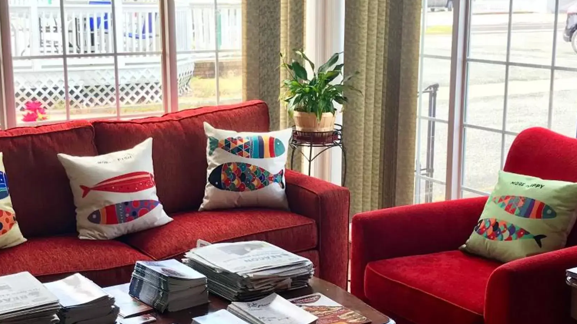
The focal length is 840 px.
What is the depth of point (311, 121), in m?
4.246
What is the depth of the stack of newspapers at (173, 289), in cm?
255.9
